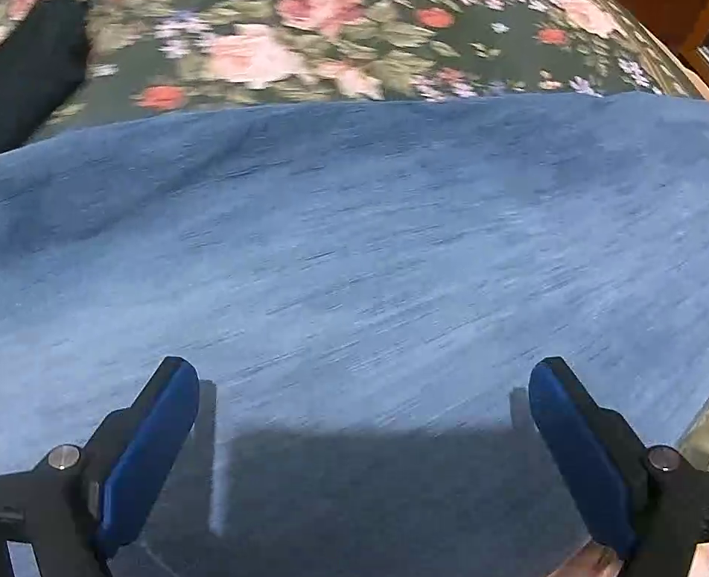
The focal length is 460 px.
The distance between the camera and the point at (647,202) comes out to 202 millimetres.
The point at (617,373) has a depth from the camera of 148 millimetres.
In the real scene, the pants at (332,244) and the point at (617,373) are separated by 116 millimetres, point to point.
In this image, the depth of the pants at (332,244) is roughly 163 millimetres.
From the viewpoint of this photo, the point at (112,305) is 144 millimetres away.
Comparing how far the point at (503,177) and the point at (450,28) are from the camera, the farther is the point at (450,28).
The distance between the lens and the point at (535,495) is 124 millimetres.
